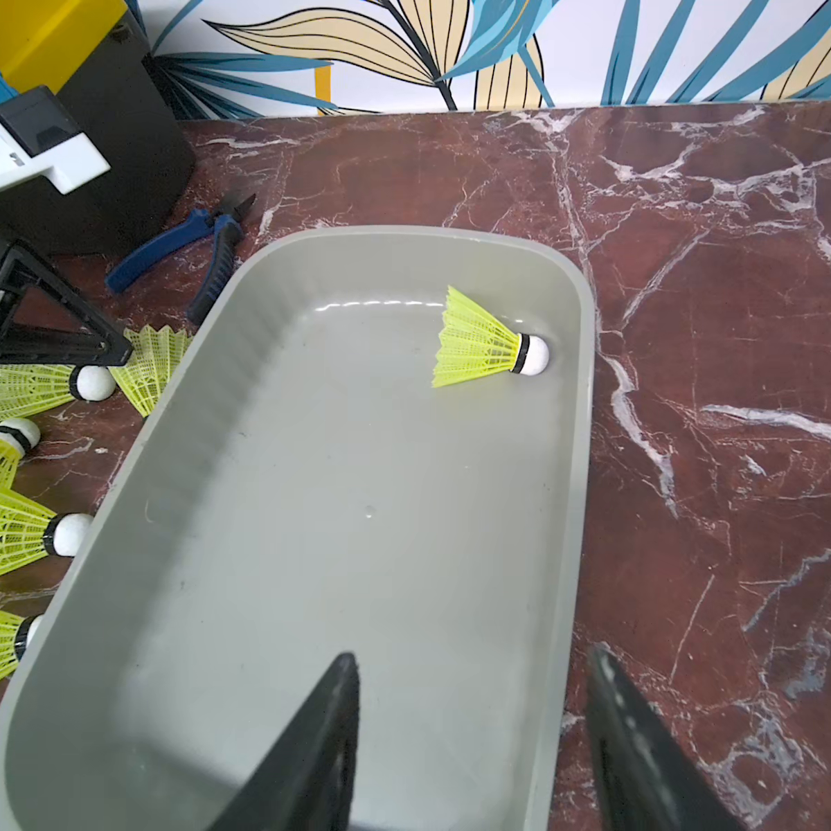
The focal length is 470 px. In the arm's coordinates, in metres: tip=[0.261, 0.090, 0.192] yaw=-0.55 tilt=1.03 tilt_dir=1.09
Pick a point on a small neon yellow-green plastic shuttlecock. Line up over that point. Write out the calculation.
Small neon yellow-green plastic shuttlecock: at (16, 390)
Going straight down, the gripper lands at: (510, 706)
Offset right in the image ≈ -0.357 m
Offset up in the image ≈ 0.187 m
Image right, in the arm's axes = (cos(yaw), sin(yaw)) = (cos(-0.55), sin(-0.55)) = (0.853, -0.523)
Image up, in the arm's axes = (-sin(yaw), cos(yaw)) = (0.523, 0.853)
Move = offset right × image right + offset up × image up = -0.357 × (0.853, -0.523) + 0.187 × (0.523, 0.853) = (-0.207, 0.346) m
Goal = tip + move = (0.261, 0.090) + (-0.207, 0.346) = (0.054, 0.436) m
Length of the move = √((-0.207)² + 0.346²) = 0.403 m
Lined up before moving (within 0.02 m)? 0.403 ≥ 0.02, so no
